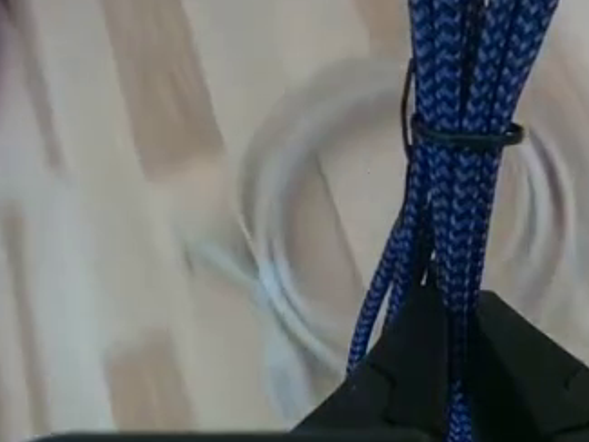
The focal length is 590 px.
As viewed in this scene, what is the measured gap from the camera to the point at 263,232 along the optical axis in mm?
286

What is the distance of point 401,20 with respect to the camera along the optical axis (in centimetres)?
28.2

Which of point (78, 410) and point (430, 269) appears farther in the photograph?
point (78, 410)

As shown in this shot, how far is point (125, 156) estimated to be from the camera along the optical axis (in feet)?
1.062

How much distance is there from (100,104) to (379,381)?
0.299 meters

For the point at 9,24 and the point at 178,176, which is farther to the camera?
the point at 9,24

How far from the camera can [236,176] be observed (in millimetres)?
297

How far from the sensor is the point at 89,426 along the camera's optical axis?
0.983 feet

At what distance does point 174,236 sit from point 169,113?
0.065m

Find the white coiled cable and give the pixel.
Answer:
[361, 229]

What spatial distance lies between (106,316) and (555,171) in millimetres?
222

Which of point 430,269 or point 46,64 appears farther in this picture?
point 46,64

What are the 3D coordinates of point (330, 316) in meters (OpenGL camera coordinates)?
(0.017, -0.042, -0.266)

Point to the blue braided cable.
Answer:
(452, 48)

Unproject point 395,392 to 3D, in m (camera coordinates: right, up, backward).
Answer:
(0.012, -0.020, -0.067)

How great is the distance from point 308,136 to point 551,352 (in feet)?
0.730

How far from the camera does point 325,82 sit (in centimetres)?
29.0

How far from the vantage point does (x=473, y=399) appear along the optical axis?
0.085 meters

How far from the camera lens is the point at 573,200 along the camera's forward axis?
0.775 feet
